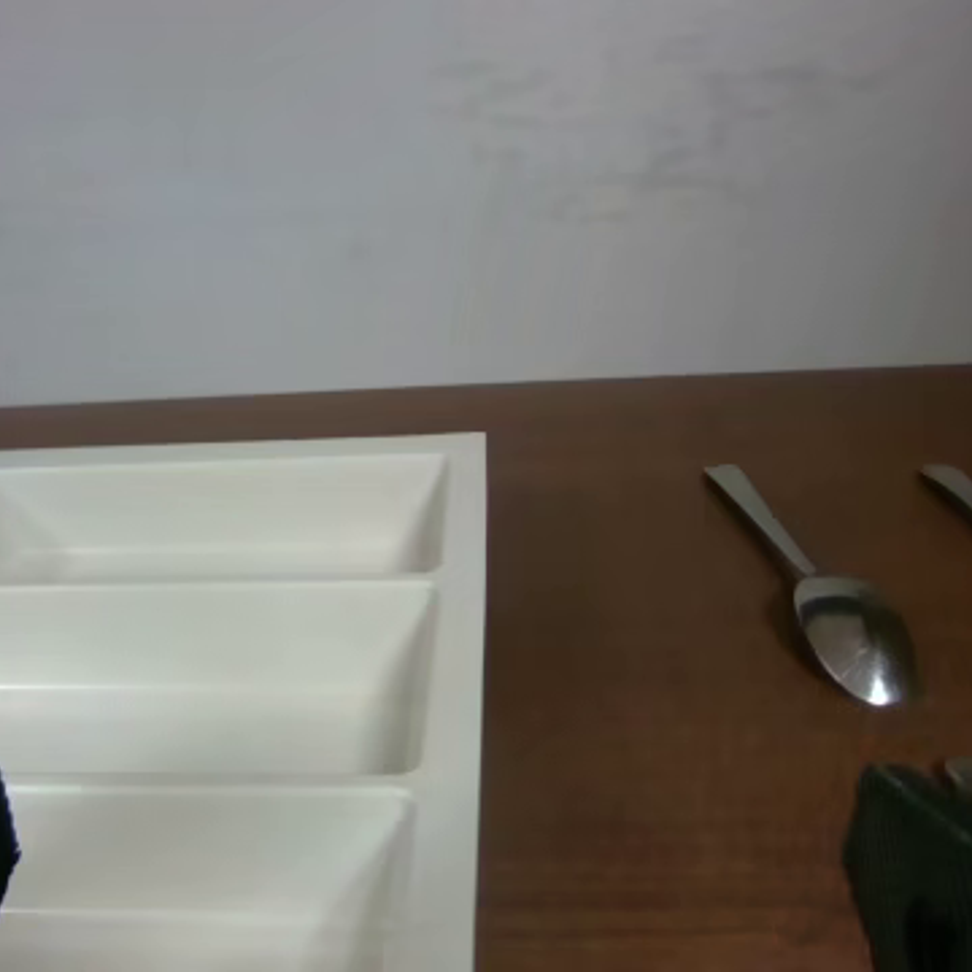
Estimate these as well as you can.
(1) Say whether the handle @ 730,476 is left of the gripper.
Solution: Nope
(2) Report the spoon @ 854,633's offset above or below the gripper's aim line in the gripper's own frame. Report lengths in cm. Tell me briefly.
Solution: The gripper should go 13.3 cm down.
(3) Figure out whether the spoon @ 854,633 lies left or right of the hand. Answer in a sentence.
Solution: Horizontally, the spoon @ 854,633 is offset from the gripper to the right.
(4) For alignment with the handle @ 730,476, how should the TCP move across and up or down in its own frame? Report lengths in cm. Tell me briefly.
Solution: Move 16.8 cm to the right and 12.4 cm down.
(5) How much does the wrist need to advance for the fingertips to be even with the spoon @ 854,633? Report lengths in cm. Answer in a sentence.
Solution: The gripper's remaining advance to be level with the spoon @ 854,633 is 22.9 cm.
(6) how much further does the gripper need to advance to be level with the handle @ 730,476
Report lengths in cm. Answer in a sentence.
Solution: Along the tool axis, the handle @ 730,476 sits beyond the tool tip by 36.6 cm.
